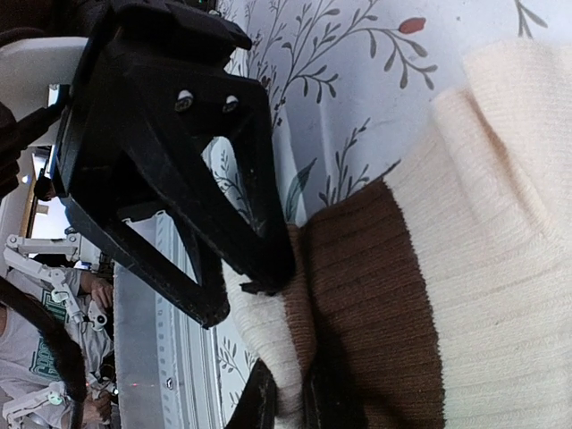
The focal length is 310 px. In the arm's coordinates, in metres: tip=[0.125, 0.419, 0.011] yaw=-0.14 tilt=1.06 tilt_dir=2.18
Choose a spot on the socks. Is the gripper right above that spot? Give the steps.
Socks: pixel (268, 332)
Where the gripper would land: (303, 365)
Error right in the picture ≈ 0.007 m (measured in the arm's xy plane; from this camera angle, the point appears left of the landing spot)
Error up in the picture ≈ 0.014 m
Picture right, in the arm's axes = (cos(yaw), sin(yaw)) = (cos(-0.14), sin(-0.14)) = (0.990, -0.140)
Picture up, in the arm's axes = (-sin(yaw), cos(yaw)) = (0.140, 0.990)
Move = error right * picture right + error up * picture up = 0.007 * (0.990, -0.140) + 0.014 * (0.140, 0.990) = (0.009, 0.013) m
Target = tip + move = (0.125, 0.419) + (0.009, 0.013) = (0.134, 0.432) m
Length of the move = sqrt(0.009^2 + 0.013^2) = 0.016 m
Lined up (within 0.02 m)? 0.016 < 0.02, so yes
